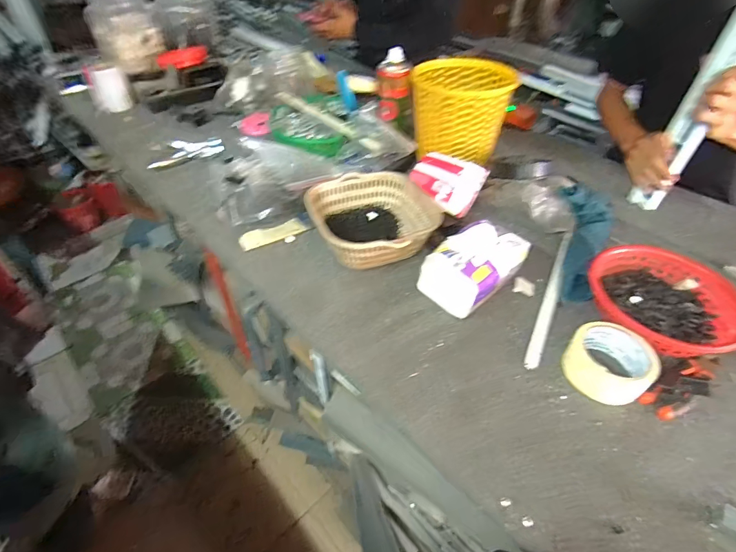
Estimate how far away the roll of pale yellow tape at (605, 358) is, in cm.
51.9
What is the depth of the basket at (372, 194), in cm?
68.7
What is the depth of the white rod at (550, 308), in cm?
63.2
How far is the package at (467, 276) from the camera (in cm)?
60.5
